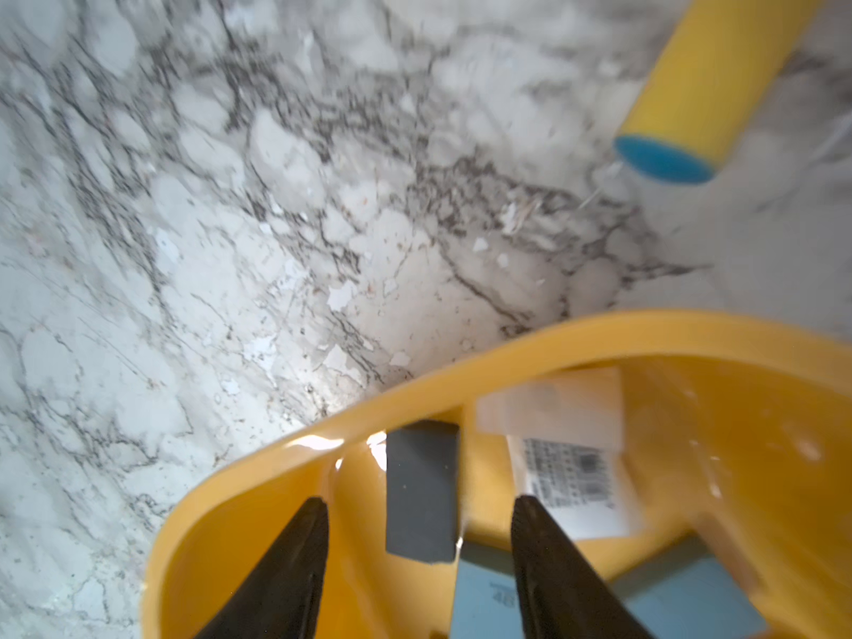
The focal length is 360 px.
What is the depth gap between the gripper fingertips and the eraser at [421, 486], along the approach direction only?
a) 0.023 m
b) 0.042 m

a)

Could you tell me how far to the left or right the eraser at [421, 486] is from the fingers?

right 0.003 m

